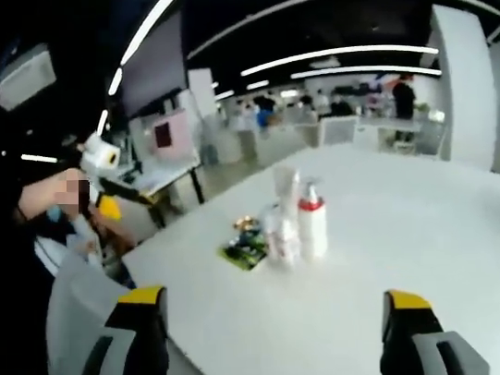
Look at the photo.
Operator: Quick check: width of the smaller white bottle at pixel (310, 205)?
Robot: 50 mm
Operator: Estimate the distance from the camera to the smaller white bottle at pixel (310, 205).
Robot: 323 mm
